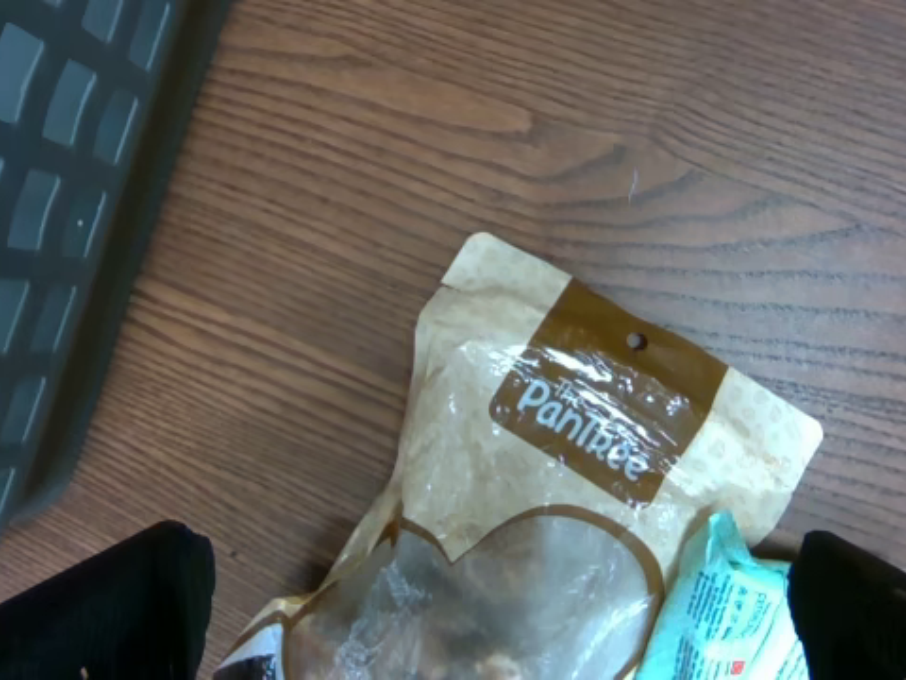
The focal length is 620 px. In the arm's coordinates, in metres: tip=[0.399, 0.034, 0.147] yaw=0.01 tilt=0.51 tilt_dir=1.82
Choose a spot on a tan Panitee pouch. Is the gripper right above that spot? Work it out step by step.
Tan Panitee pouch: pixel (591, 435)
Going straight down, the gripper lands at: (537, 450)
Offset right in the image ≈ 0.019 m
Offset up in the image ≈ 0.006 m
Image right, in the arm's axes = (cos(yaw), sin(yaw)) = (cos(0.01), sin(0.01)) = (1.000, 0.010)
Image up, in the arm's axes = (-sin(yaw), cos(yaw)) = (-0.010, 1.000)
Move = offset right × image right + offset up × image up = 0.019 × (1.000, 0.010) + 0.006 × (-0.010, 1.000) = (0.019, 0.006) m
Goal = tip + move = (0.399, 0.034) + (0.019, 0.006) = (0.418, 0.040) m
Length of the move = √(0.019² + 0.006²) = 0.01992 m
Lined up (within 0.02 m)? 0.01992 < 0.02, so yes
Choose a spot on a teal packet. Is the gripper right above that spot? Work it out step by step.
Teal packet: pixel (725, 635)
Going straight down, the gripper lands at: (537, 450)
Offset right in the image ≈ 0.063 m
Offset up in the image ≈ -0.060 m
Image right, in the arm's axes = (cos(yaw), sin(yaw)) = (cos(0.01), sin(0.01)) = (1.000, 0.010)
Image up, in the arm's axes = (-sin(yaw), cos(yaw)) = (-0.010, 1.000)
Move = offset right × image right + offset up × image up = 0.063 × (1.000, 0.010) + (-0.060) × (-0.010, 1.000) = (0.064, -0.059) m
Goal = tip + move = (0.399, 0.034) + (0.064, -0.059) = (0.463, -0.025) m
Length of the move = √(0.064² + (-0.059)²) = 0.087 m
Lined up (within 0.02 m)? 0.087 ≥ 0.02, so no
